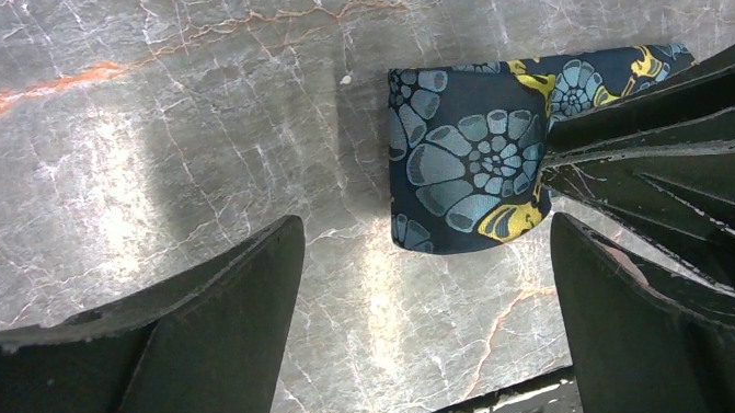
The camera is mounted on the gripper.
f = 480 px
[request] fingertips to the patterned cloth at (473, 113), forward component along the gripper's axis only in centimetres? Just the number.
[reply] 3.6
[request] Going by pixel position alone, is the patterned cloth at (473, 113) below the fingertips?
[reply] no
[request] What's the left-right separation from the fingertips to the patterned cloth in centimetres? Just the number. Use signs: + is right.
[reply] 1.7
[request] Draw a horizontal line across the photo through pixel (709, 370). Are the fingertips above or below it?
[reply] above
